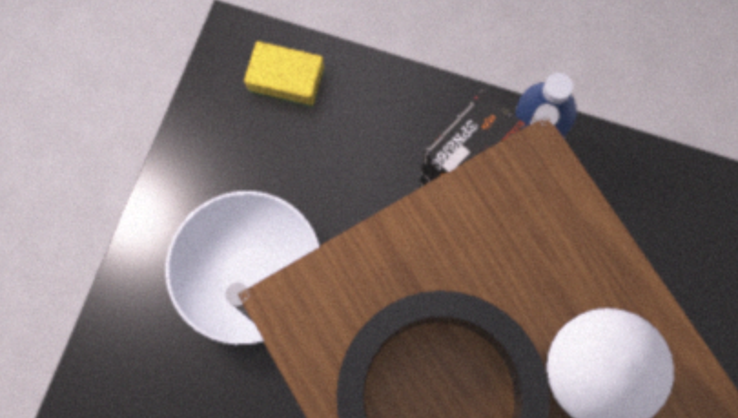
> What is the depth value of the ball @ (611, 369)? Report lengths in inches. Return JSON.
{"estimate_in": 13.0}
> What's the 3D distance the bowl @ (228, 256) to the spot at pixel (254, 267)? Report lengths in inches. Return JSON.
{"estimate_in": 1.5}
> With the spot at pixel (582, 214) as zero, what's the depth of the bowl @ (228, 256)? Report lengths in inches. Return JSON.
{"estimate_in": 23.6}
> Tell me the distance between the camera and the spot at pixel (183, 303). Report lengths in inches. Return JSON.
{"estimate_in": 37.2}
